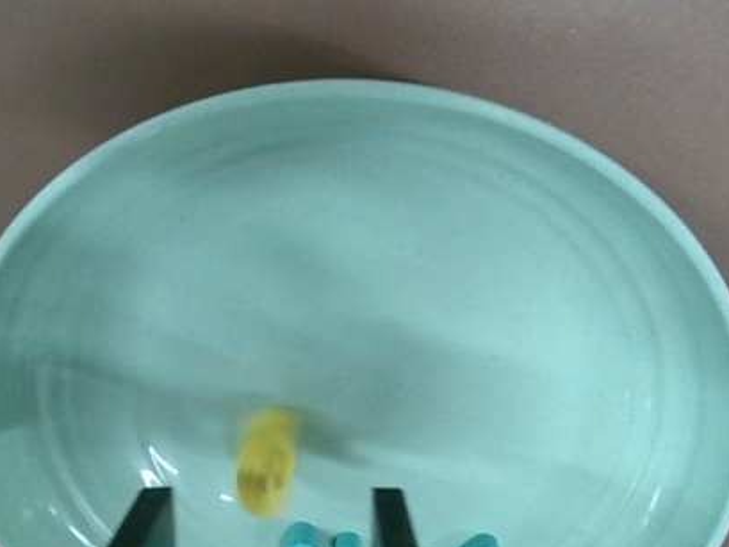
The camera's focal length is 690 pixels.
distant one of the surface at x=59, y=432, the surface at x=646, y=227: the surface at x=59, y=432
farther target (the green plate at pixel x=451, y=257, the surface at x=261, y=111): the green plate at pixel x=451, y=257
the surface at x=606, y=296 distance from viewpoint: 17 centimetres
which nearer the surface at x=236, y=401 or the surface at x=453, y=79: the surface at x=453, y=79
